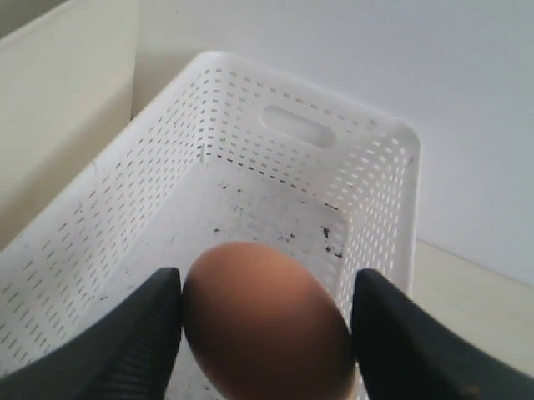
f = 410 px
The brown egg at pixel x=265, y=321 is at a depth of 104 mm.
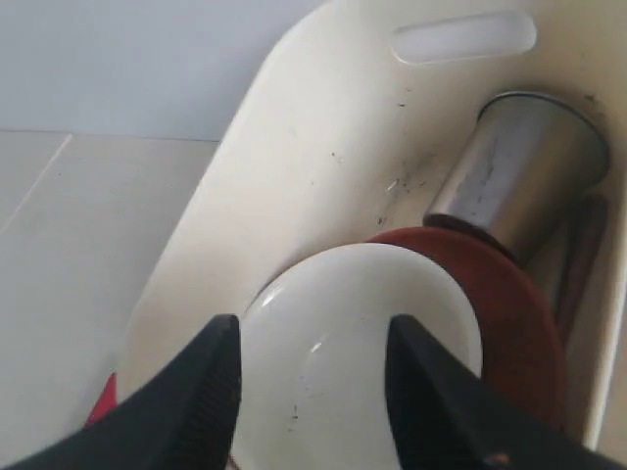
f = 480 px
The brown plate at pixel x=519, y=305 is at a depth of 224 mm.
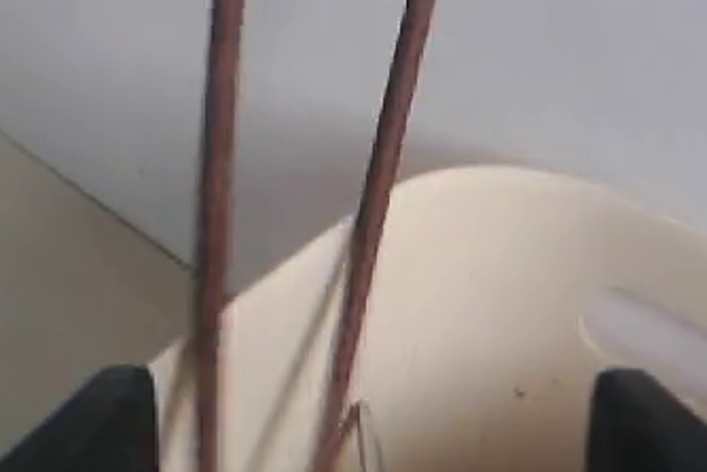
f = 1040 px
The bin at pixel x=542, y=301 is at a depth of 302 mm.
